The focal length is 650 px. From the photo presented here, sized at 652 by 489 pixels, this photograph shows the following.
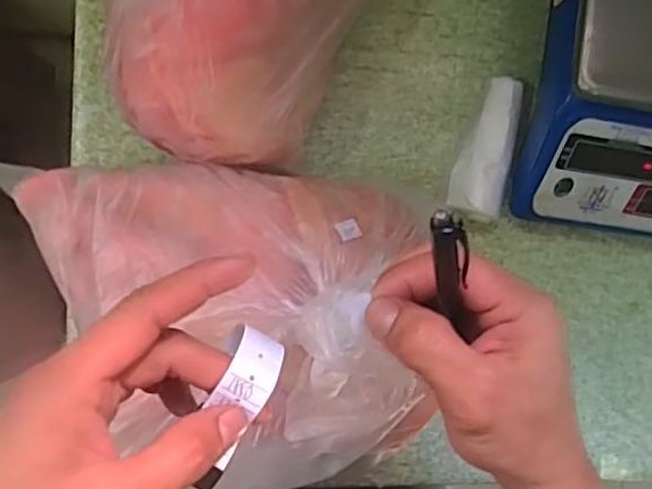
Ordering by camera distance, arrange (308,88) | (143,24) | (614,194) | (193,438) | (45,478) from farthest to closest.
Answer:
(614,194), (308,88), (143,24), (193,438), (45,478)

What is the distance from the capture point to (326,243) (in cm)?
39.5

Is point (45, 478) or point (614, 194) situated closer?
point (45, 478)

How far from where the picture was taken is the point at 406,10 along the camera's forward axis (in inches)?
20.44

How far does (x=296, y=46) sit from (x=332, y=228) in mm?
115

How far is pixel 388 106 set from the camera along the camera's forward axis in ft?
1.709

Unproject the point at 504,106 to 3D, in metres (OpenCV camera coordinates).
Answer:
(0.141, -0.109, 0.504)

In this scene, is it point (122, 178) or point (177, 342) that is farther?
point (122, 178)

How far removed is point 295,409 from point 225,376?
11.2 cm

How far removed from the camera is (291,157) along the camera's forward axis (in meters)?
0.452

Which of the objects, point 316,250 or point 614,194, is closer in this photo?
point 316,250

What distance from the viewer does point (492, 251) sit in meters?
0.523

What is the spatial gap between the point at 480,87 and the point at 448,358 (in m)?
0.331

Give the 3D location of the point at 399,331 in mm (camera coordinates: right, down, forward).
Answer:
(30, 36, 267)

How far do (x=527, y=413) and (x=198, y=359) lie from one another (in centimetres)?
14.0

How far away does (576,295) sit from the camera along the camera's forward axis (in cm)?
53.1

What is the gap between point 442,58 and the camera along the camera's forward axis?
1.712 feet

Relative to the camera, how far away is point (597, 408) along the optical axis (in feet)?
1.763

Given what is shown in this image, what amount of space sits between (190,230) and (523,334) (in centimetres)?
21.6

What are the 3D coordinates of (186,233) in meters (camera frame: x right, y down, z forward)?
(-0.082, -0.007, 0.400)

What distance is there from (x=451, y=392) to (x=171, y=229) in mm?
213

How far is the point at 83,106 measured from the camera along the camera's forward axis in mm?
512

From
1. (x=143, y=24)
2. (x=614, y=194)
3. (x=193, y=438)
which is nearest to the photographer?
(x=193, y=438)
